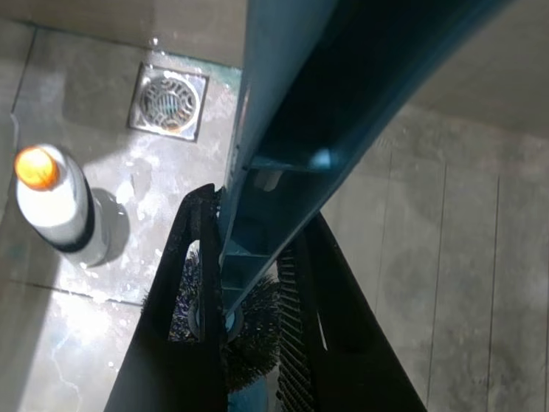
- Find the distance between pixel (416, 348) and the camera.
- 64.1 cm
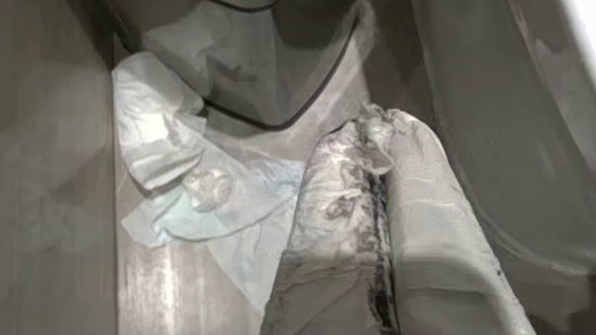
- Find the distance between pixel (58, 24) and the camera.
- 62.5 cm
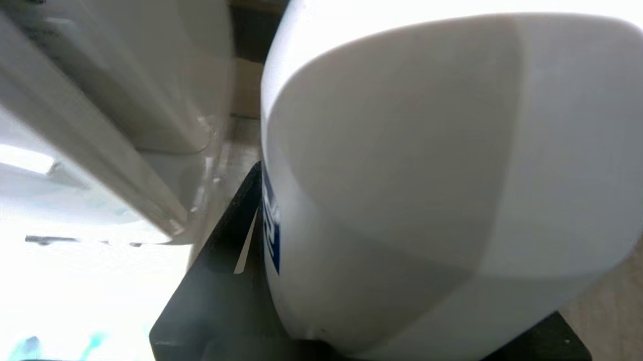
- Find the distance between pixel (108, 261) and the camera.
- 32.8 cm
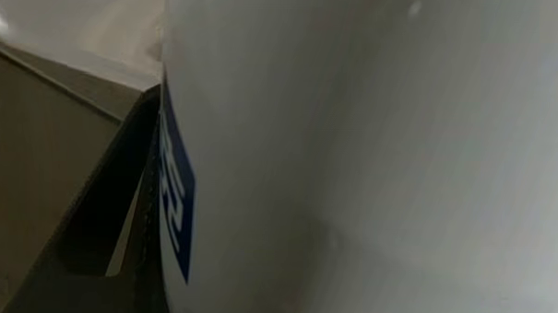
- Find the distance between pixel (35, 32) and the camera.
- 28.9 cm
